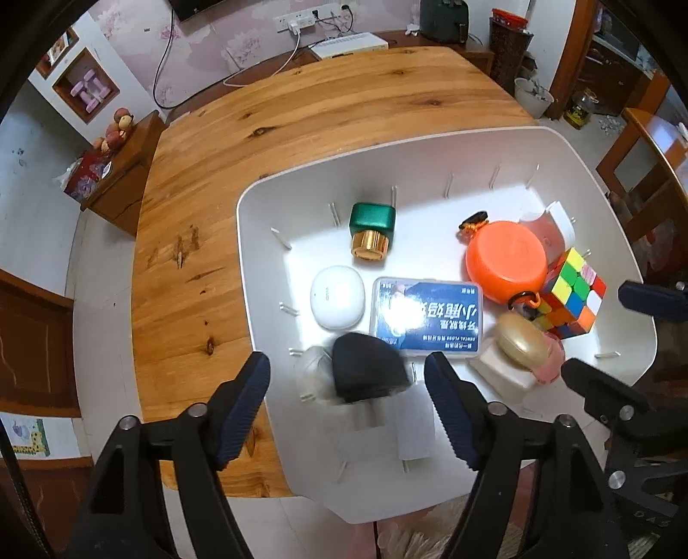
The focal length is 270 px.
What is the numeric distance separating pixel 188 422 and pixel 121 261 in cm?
171.3

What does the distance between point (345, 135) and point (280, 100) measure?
0.534 ft

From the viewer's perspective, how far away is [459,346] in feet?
0.582

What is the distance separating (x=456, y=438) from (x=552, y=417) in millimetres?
162

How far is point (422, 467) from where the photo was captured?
15.9cm

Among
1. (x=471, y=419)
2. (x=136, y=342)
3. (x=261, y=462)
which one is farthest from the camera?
(x=136, y=342)

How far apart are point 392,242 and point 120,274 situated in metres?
1.643

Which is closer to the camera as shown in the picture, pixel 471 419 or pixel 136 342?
pixel 471 419

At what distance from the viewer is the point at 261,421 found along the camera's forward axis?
0.698 ft

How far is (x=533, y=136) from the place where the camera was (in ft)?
0.572

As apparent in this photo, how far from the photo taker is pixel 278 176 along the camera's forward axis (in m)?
0.179

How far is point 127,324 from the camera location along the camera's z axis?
1.038 meters

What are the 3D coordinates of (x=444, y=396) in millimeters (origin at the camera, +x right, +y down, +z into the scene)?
(36, 39, 84)

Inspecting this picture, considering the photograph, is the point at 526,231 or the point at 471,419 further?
the point at 526,231

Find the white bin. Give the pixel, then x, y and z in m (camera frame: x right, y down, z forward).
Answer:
[257,241], at (-0.067, -0.036, 0.194)

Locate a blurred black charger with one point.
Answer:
(368, 369)

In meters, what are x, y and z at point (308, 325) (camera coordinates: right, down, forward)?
(-0.033, 0.033, 0.230)

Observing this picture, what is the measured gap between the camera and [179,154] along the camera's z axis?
345 millimetres

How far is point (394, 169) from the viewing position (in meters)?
0.199
